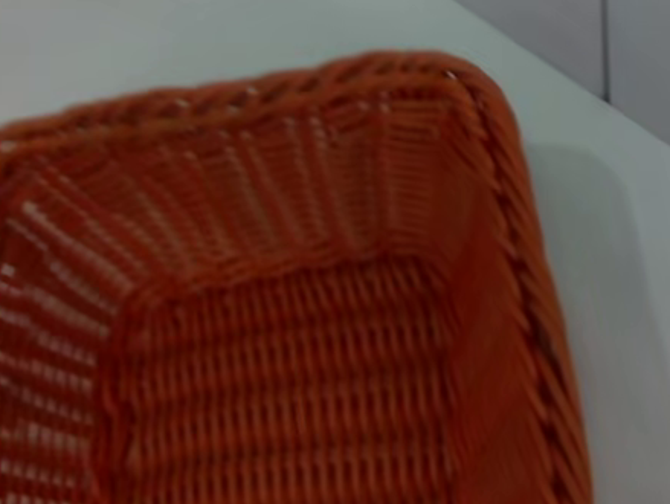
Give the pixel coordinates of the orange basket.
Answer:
(286,382)

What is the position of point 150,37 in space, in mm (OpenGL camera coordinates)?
(-100, 117, -509)

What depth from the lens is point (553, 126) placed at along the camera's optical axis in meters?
0.43

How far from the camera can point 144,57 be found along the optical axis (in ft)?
1.65

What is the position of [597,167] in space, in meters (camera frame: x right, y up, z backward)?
(0.119, 0.039, -0.413)

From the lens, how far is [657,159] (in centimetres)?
40.7

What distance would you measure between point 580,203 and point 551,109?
0.175ft

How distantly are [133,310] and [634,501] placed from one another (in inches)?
9.18

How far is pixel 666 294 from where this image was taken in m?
0.38

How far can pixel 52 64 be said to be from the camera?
518 mm

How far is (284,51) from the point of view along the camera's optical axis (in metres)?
0.48

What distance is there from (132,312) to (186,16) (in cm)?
17.5

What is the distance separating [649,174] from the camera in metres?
0.41

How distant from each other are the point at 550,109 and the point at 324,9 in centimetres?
13.7

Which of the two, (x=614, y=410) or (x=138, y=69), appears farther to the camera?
(x=138, y=69)

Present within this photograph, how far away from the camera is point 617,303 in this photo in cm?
38.3
